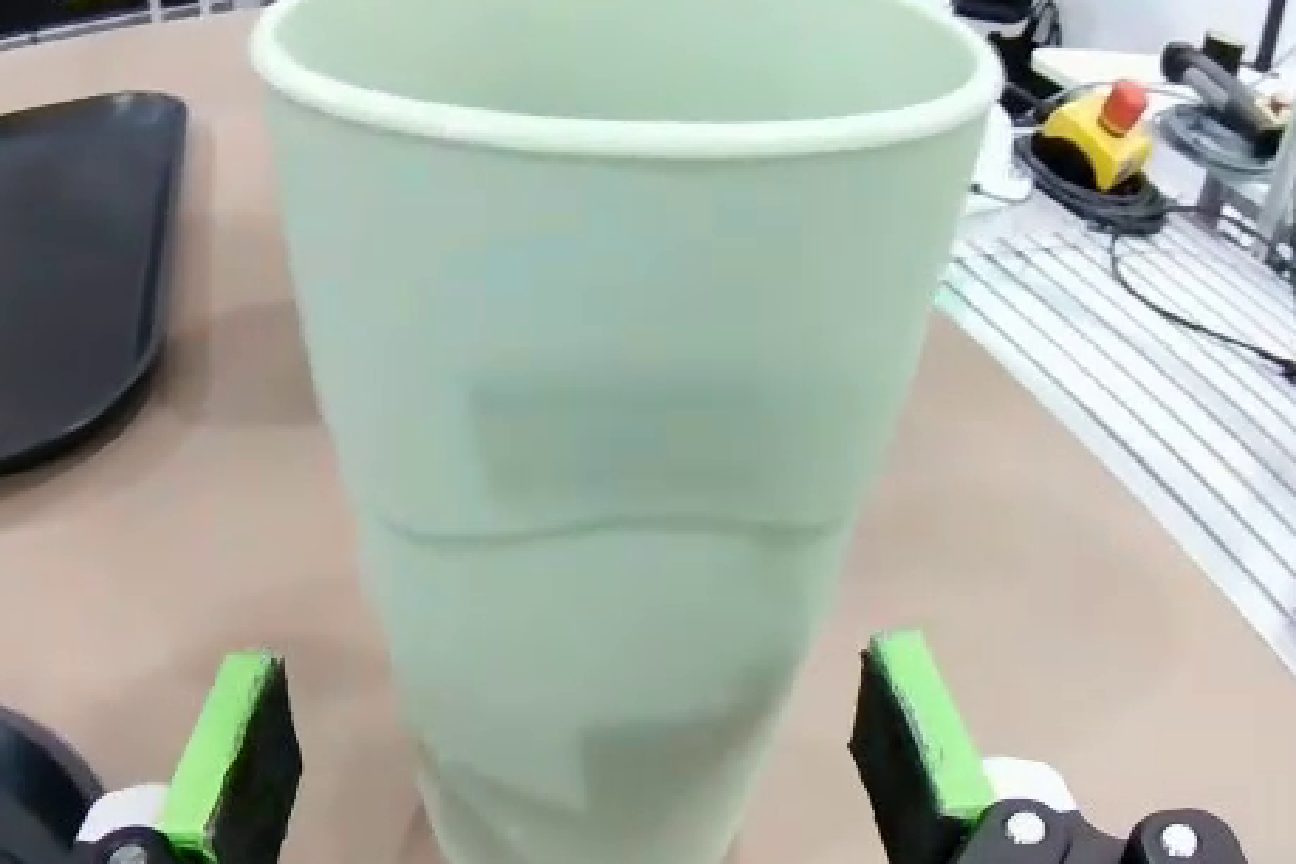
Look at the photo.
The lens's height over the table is 7.4 inches.
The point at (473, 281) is 5.7 inches above the table.
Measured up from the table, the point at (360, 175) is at 6.0 inches.
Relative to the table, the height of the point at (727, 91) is 5.5 inches.
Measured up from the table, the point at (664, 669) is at 3.5 inches.
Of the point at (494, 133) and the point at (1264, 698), the point at (1264, 698) is lower.
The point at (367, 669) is 0.0 inches above the table.
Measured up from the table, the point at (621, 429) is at 5.1 inches.
